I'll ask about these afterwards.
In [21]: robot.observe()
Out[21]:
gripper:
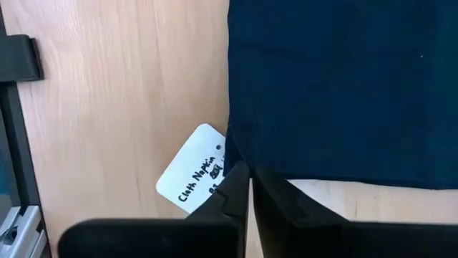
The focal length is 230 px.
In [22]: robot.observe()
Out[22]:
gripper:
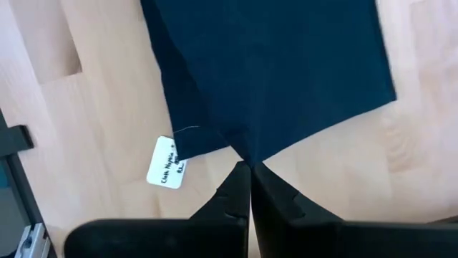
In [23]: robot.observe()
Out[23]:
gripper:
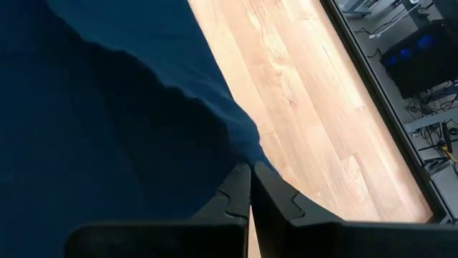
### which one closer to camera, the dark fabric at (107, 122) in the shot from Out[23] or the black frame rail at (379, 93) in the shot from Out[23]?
It looks like the dark fabric is nearer.

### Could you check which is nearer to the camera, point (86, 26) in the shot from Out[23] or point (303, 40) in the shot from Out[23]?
Point (86, 26) in the shot from Out[23] is the nearer one.

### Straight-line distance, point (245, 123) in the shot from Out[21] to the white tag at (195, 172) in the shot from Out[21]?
approx 44 mm

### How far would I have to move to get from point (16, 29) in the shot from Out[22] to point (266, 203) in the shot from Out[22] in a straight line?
Looks like 289 mm.

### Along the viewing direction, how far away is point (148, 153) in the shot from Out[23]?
Estimated at 238 mm.

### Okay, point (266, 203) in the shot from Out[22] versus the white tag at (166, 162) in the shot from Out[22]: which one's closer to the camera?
Point (266, 203) in the shot from Out[22] is nearer the lens.

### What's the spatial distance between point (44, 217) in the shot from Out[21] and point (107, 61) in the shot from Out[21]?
Best guess: 113 mm.

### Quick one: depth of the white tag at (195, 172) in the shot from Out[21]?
Roughly 144 mm.

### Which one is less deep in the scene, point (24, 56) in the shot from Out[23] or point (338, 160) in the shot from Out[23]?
Point (24, 56) in the shot from Out[23], by the look of it.

